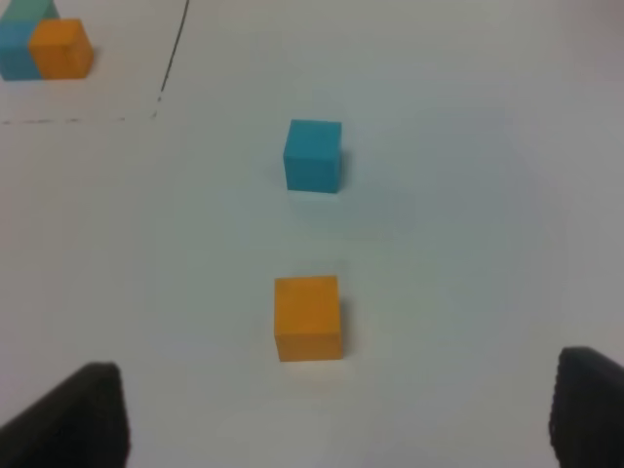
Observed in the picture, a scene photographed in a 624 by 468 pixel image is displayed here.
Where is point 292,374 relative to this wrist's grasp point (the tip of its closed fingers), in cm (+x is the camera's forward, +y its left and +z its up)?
(25.4, 1.6, -5.8)

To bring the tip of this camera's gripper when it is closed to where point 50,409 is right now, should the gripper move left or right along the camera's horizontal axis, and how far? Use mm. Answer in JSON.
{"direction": "left", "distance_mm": 45}

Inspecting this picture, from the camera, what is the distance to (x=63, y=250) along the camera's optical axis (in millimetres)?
437

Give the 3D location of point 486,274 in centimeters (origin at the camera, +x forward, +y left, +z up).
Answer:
(42.3, -12.2, -2.8)

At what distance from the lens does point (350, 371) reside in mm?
376

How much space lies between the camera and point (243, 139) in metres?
0.512

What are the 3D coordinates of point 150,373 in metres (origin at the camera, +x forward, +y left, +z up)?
(0.375, 0.103, -0.087)

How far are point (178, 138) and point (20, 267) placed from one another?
16.5cm

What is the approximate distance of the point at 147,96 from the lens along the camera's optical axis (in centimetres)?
54.9

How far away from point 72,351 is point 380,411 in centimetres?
19.9

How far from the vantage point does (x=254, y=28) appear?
24.31 inches

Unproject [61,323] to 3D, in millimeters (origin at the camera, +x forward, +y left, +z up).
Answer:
(398, 167, -59)

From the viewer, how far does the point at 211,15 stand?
633 millimetres

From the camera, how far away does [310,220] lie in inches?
17.89

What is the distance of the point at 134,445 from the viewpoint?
13.67 inches

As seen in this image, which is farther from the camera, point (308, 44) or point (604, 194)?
point (308, 44)

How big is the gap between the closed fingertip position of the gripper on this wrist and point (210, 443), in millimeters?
253

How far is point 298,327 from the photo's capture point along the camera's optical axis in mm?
358

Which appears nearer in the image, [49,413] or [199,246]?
[49,413]

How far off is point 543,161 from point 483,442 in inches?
9.86

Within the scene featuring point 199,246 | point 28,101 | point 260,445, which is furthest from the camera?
point 28,101

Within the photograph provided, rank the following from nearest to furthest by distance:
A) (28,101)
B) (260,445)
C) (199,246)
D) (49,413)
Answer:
(49,413), (260,445), (199,246), (28,101)

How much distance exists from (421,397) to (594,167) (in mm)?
258

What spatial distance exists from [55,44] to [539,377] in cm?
47.9

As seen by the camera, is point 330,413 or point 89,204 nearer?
point 330,413

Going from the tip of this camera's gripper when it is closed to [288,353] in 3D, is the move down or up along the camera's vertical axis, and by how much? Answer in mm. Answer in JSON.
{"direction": "down", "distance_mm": 44}
